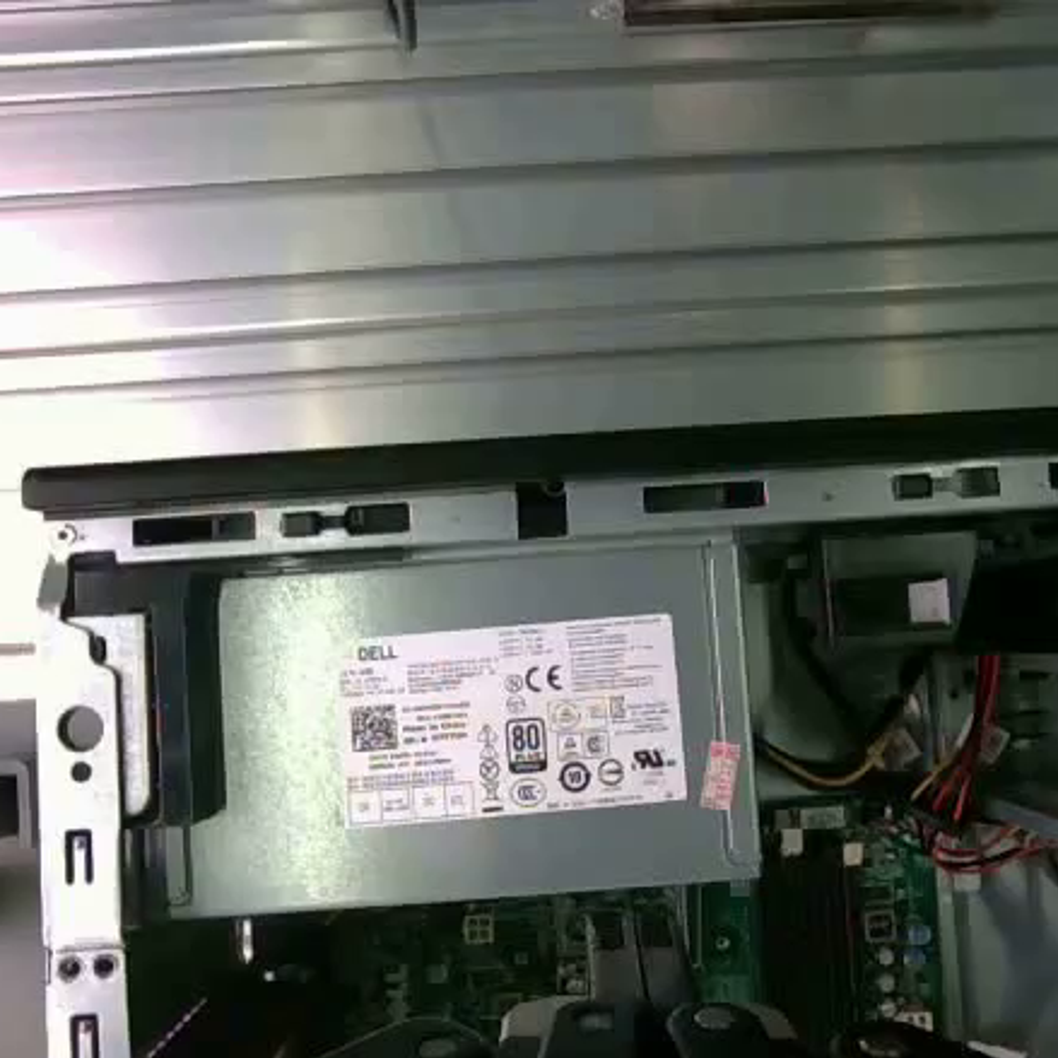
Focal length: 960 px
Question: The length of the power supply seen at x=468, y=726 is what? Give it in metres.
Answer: It measures roughly 0.119 m.

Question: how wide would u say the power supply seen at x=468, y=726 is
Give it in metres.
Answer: Looks like 0.076 m.

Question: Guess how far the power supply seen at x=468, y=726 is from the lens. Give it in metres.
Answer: Estimated at 0.215 m.

